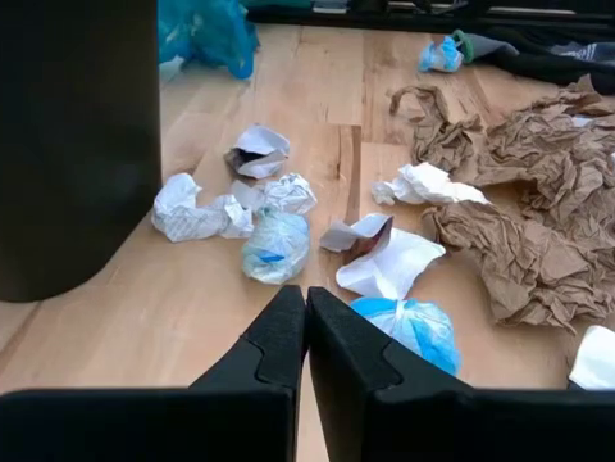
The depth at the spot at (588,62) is 50.3 centimeters.
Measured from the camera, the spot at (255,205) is 28.5 centimeters away.
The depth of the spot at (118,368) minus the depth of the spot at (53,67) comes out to 2.9 centimeters.
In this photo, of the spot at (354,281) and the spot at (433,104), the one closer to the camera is the spot at (354,281).
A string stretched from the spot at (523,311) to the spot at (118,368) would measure 21.1 centimeters.
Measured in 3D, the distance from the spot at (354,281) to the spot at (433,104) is 22.1 centimeters.
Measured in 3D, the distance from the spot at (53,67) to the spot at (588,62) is 55.9 centimeters.
